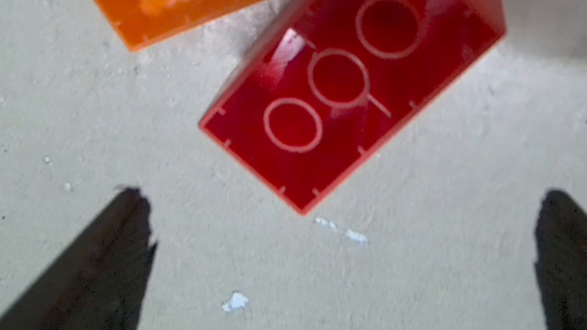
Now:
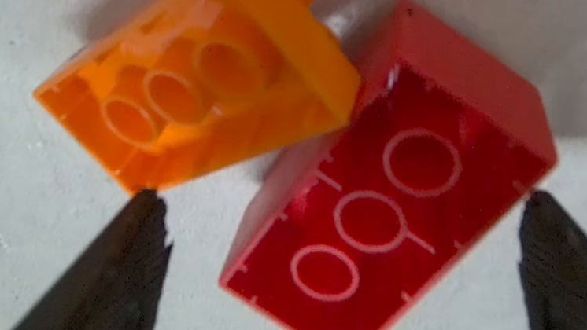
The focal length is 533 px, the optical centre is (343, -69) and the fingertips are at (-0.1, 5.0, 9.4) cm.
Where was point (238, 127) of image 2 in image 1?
out of view
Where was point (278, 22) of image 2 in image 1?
out of view
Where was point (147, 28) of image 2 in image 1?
out of view
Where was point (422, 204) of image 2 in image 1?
[385, 65]
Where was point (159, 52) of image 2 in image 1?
out of view
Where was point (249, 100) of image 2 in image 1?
out of view
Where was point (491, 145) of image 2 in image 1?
[450, 15]
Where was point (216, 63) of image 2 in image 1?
out of view
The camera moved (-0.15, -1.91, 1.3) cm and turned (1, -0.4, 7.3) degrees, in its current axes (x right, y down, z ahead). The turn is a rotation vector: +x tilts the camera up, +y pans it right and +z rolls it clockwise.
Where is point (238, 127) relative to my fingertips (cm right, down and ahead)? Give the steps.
Same point in image 1: out of view, so can't triangulate
Depth by eye ≈ 10.3 cm
Right of the camera ≈ -2.0 cm
Down from the camera ≈ 3.6 cm
Offset = (right, down, depth) - fingertips = (-2.0, 3.6, 10.3) - (-0.1, 5.0, 9.4) = (-1.9, -1.4, 0.9) cm
If I closed now, would that point be between the fingertips? maybe
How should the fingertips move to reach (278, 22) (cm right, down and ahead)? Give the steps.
Same point in image 1: out of view, so can't triangulate
Depth by eye ≈ 8.5 cm
Right of the camera = (x - centre x) · depth / focal length = (278 - 343) · 8.5 / 533 = -1.0 cm
Down from the camera = (y - centre y) · depth / focal length = (22 - (-69)) · 8.5 / 533 = 1.5 cm
Offset = (right, down, depth) - fingertips = (-1.0, 1.5, 8.5) - (-0.1, 5.0, 9.4) = (-0.9, -3.5, -0.9) cm
If I closed now, would that point be between the fingertips? no
